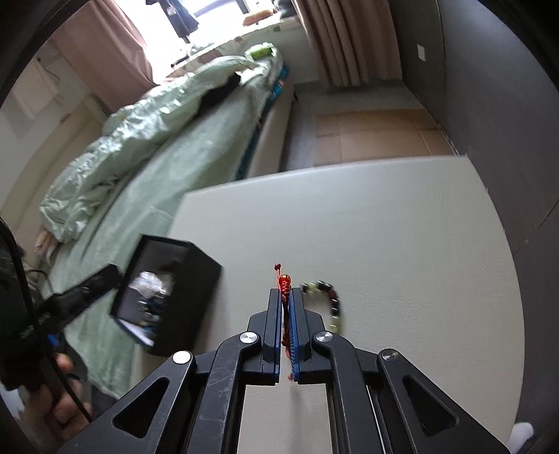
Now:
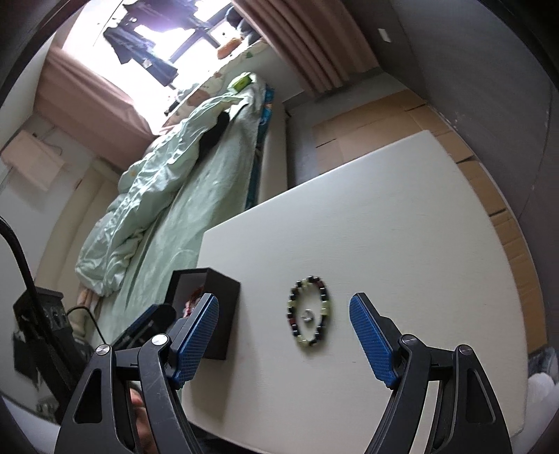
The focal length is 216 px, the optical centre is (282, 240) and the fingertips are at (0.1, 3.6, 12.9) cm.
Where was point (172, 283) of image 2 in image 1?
[139, 249]
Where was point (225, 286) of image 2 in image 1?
[204, 267]
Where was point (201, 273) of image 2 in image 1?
[177, 245]
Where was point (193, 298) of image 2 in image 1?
[160, 271]
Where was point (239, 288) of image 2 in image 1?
[219, 274]
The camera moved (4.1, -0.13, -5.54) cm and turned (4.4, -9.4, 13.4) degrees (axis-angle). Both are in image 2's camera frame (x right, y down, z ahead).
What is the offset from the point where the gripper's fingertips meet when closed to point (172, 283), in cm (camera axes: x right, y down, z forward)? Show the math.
Match in image 1: (139, 249)
Lens distortion: too large to triangulate
Depth by eye ≈ 30.4 cm
Right of the camera ≈ -17.2 cm
Down from the camera ≈ 6.8 cm
From the fingertips = (right, down, depth) - fingertips = (-17.2, 6.8, 30.4) - (0.1, 3.6, 12.9) = (-17.3, 3.2, 17.5) cm
Between the fingers? no
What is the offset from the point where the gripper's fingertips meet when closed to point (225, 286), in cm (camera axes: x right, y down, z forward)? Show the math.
Match in image 1: (204, 267)
Lens distortion: small
Corrected for the turn = (204, 267) rotated by (-4.4, 9.4, -13.4) degrees = (251, 295)
Parallax in x = 251 - 225 = 26 px
Pixels from centre = 251 - 282 = -31 px
Depth = (focal length * move right - pixels from centre * move ahead) / parallax = (216 * 4.1 - (-31) * (-5.54)) / 26 = (885.6 - 171.74) / 26 = 713.86 / 26 = 27.5 cm
Right of the camera ≈ -7.5 cm
Down from the camera ≈ 6.1 cm
From the fingertips = (right, down, depth) - fingertips = (-7.5, 6.1, 27.5) - (0.1, 3.6, 12.9) = (-7.6, 2.5, 14.6) cm
Between the fingers? no
